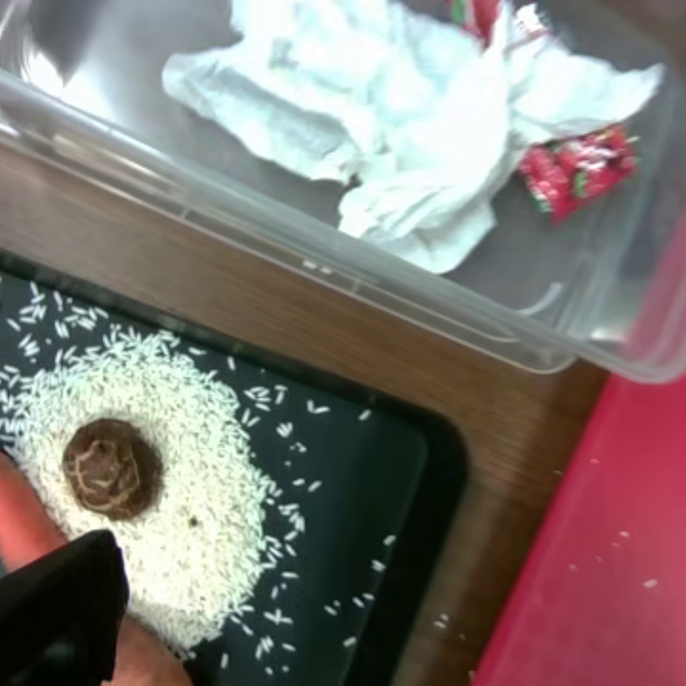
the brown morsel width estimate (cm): 4.3
